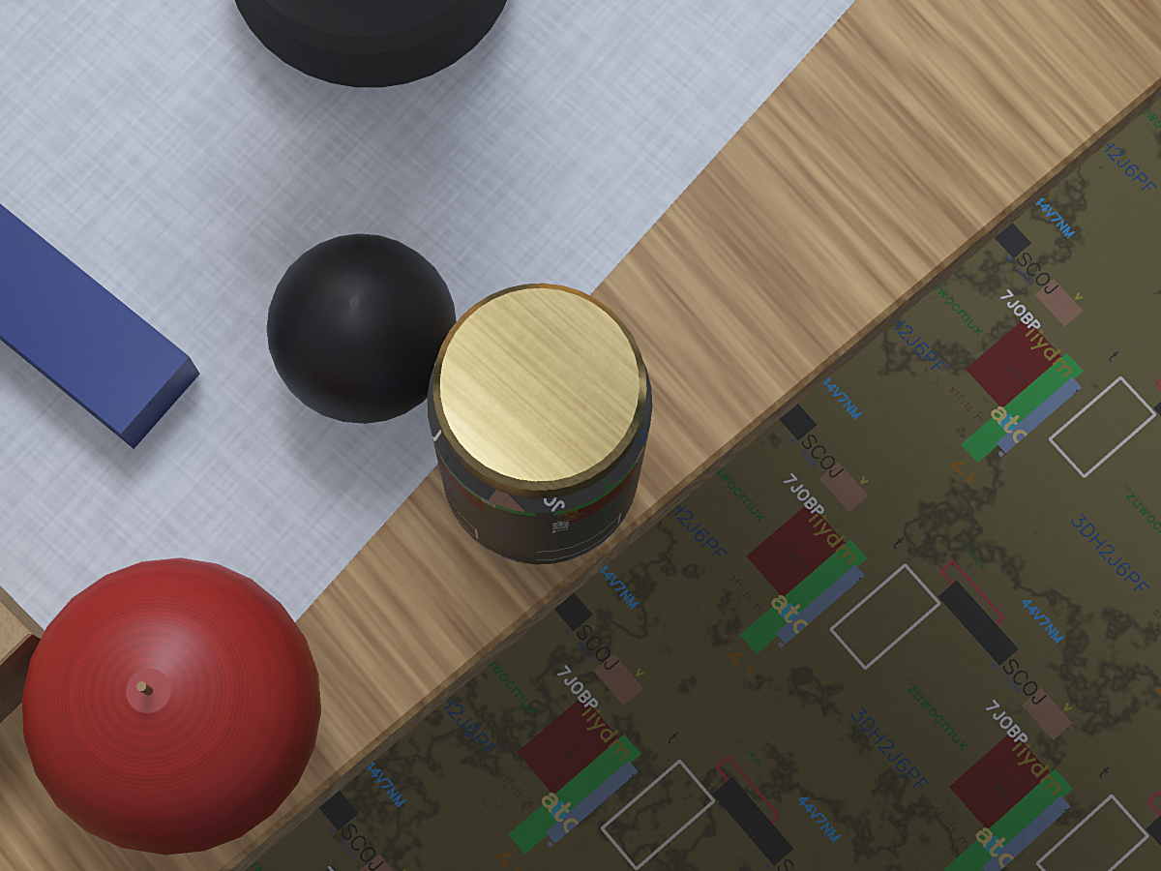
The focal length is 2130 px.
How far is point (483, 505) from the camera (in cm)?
57.5
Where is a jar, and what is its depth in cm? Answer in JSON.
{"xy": [540, 422], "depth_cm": 54.9}
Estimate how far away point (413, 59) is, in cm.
66.4
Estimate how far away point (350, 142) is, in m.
0.680
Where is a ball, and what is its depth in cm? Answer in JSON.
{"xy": [359, 327], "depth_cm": 60.8}
